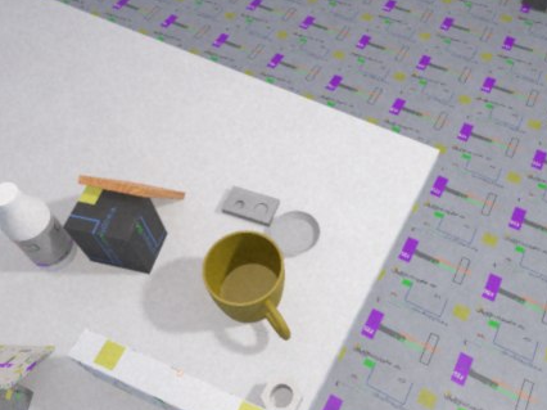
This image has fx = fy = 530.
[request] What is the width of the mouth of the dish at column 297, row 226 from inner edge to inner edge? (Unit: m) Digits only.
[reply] 0.061
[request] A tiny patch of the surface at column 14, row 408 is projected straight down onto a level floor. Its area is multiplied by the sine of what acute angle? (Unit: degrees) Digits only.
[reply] 0
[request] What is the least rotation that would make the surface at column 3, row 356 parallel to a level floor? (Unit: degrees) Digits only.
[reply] 50
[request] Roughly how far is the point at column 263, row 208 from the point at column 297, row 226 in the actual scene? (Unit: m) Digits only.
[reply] 0.052
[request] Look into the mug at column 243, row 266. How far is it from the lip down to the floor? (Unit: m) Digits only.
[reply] 0.070
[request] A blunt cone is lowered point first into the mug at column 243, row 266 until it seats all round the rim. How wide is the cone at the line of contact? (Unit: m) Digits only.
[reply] 0.085
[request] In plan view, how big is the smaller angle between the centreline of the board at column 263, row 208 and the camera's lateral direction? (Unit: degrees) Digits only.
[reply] 22
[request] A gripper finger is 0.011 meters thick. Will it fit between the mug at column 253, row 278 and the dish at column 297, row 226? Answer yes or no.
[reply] Yes.
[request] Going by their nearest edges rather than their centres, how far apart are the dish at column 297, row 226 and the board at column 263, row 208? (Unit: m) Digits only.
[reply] 0.006
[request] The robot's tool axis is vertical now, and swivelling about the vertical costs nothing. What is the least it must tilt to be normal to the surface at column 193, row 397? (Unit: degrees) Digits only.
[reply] 0
